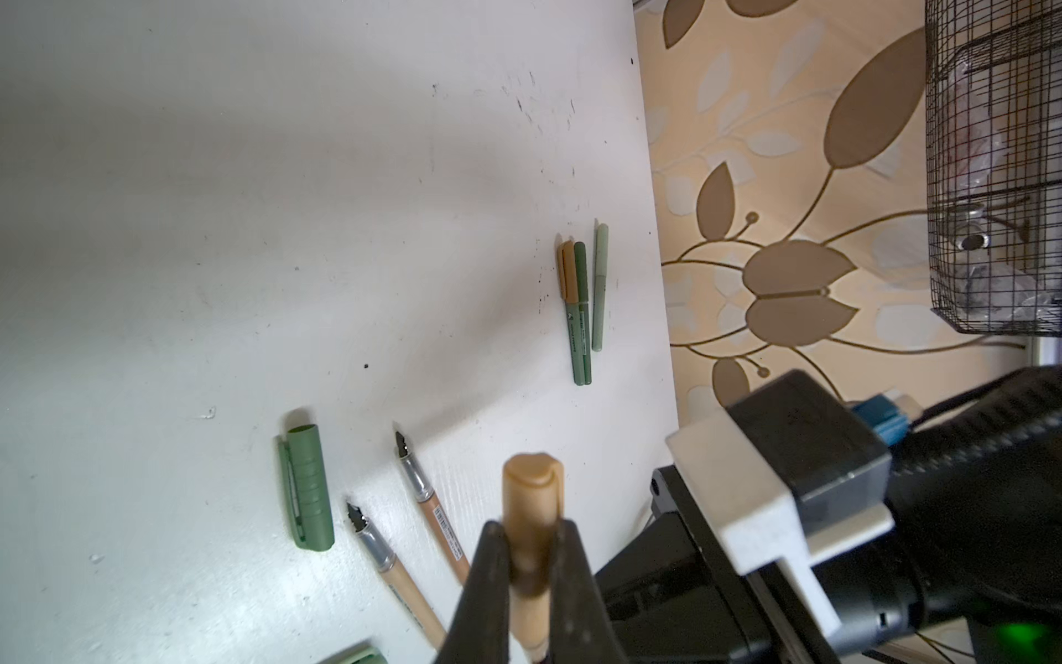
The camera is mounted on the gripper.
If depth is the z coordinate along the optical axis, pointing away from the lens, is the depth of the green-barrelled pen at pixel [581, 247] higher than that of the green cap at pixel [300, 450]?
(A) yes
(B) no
(A)
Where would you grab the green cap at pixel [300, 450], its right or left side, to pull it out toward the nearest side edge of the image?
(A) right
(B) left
(B)
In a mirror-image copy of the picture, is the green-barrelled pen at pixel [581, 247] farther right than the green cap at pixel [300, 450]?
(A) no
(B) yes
(A)
